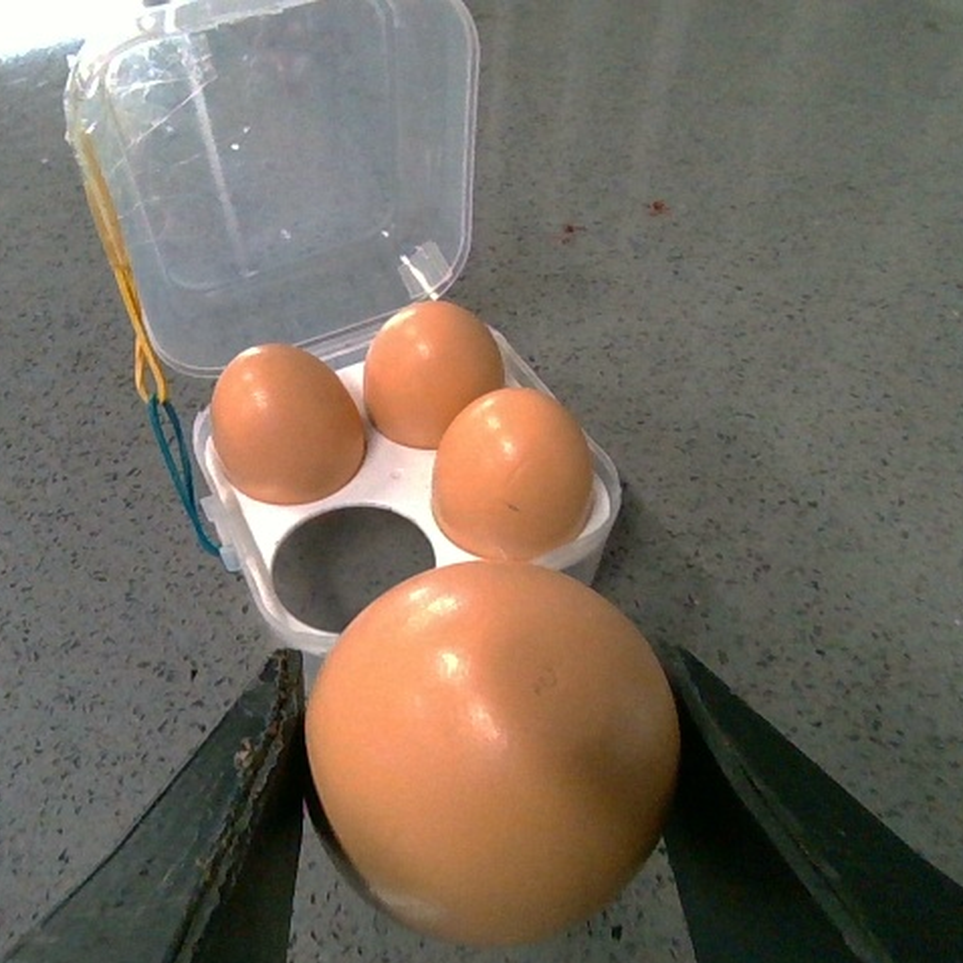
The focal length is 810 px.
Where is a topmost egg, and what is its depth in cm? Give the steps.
Pixel: (435, 358)
Edges: (371, 420), (480, 321)
Size in pixels = sqrt((480 - 371)**2 + (420 - 321)**2) = 147 px
Actual size ~ 4.2 cm
Distance = focal length * actual size / size in pixels = 810 * 4.2 / 147 = 23.1 cm
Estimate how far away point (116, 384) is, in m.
0.31
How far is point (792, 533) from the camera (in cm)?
24.1
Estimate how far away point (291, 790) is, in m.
0.09
